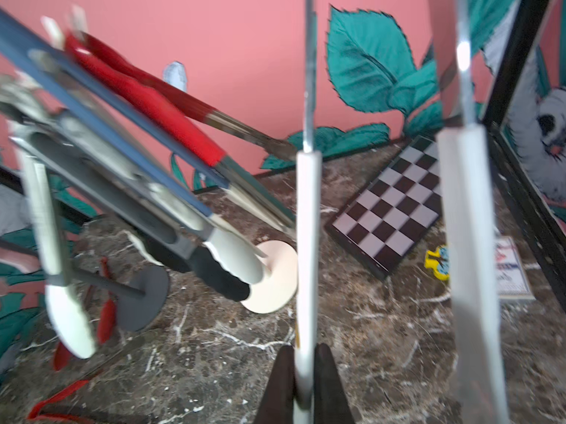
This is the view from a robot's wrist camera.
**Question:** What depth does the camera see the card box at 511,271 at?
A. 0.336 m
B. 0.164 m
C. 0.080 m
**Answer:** A

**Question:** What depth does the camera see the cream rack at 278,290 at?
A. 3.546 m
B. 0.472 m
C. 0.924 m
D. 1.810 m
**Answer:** B

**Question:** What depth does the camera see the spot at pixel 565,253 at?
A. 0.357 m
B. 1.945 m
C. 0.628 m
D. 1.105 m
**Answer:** A

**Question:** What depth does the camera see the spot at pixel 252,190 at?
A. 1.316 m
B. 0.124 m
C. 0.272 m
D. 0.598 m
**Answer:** C

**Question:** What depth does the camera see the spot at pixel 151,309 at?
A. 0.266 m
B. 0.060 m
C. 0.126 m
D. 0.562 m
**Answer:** D

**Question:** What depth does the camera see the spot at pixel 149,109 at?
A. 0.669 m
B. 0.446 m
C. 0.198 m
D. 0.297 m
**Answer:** C

